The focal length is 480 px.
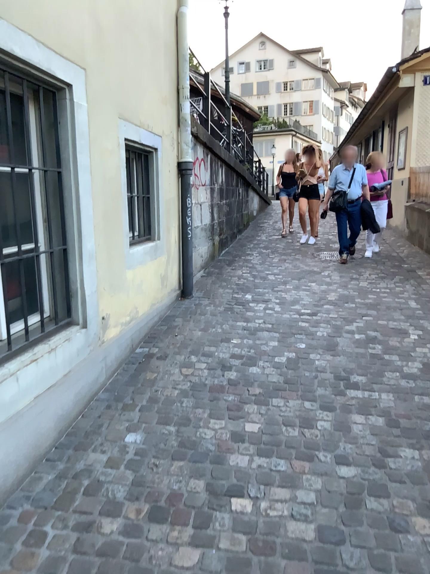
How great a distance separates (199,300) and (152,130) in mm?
1723

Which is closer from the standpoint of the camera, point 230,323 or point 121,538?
point 121,538

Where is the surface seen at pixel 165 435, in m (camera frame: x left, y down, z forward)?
(0.25, 0.79, 2.44)

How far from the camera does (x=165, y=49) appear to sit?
4.19 meters

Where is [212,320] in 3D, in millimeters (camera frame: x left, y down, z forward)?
(12, 353, 4215)

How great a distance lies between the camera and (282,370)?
3.22 meters

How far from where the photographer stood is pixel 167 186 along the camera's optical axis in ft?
14.5

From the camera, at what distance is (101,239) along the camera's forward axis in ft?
9.71

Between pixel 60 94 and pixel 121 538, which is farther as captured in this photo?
pixel 60 94

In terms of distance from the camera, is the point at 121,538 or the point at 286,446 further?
the point at 286,446

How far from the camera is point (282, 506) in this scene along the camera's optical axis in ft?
6.35

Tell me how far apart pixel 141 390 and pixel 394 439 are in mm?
1455

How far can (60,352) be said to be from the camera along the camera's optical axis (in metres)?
2.50

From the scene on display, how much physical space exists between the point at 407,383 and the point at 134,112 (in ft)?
8.73

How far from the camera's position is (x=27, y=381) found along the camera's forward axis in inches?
85.7

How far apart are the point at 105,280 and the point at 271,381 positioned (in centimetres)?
124

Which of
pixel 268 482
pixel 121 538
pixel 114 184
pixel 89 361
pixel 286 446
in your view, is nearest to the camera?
pixel 121 538

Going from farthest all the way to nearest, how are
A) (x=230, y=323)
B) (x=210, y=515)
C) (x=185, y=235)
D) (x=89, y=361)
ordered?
(x=185, y=235) > (x=230, y=323) > (x=89, y=361) > (x=210, y=515)

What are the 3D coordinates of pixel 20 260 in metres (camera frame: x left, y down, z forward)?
(1.00, -0.11, 2.46)

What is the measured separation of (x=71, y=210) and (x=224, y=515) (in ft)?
5.79

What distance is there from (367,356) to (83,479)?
2.18 meters

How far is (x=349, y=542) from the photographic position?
5.75ft

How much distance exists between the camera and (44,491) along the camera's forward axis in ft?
6.66
